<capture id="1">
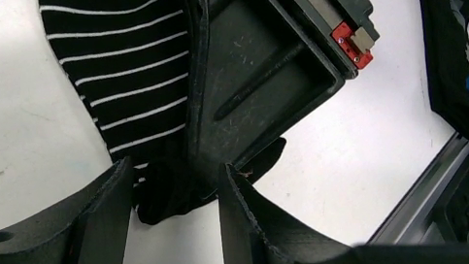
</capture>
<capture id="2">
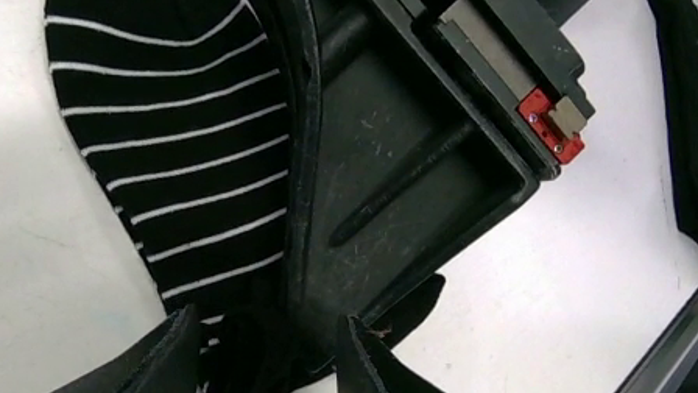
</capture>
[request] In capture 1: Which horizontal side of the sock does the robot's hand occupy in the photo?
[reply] right
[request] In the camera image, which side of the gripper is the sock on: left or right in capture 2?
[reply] left
